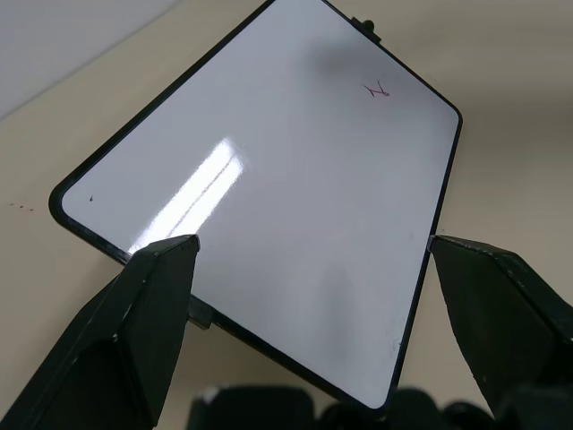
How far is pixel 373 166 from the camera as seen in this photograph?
24.8 cm

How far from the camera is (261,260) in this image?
18.4 centimetres

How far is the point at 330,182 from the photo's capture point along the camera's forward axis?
0.739 feet

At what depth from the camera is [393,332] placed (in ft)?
0.659

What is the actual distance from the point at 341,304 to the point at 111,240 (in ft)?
0.398

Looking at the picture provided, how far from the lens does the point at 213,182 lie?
19.0 centimetres

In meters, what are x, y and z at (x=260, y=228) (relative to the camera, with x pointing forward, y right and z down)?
(0.191, -0.014, 0.006)

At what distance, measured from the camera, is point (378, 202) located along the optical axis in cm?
23.6

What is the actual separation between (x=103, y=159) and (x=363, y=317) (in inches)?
6.29

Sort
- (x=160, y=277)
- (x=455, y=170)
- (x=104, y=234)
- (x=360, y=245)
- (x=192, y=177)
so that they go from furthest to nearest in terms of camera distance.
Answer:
(x=455, y=170)
(x=360, y=245)
(x=192, y=177)
(x=104, y=234)
(x=160, y=277)

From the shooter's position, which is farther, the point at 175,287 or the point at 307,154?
the point at 307,154

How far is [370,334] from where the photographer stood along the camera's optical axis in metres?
0.194

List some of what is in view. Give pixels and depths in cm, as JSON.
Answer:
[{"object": "red squiggle", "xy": [378, 90], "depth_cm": 28.7}]

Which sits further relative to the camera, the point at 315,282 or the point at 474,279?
the point at 315,282

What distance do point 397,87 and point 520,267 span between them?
0.869ft

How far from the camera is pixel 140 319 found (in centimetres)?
6.5

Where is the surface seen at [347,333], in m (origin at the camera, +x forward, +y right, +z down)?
(0.189, 0.033, 0.063)

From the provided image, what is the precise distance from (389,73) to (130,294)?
11.84 inches
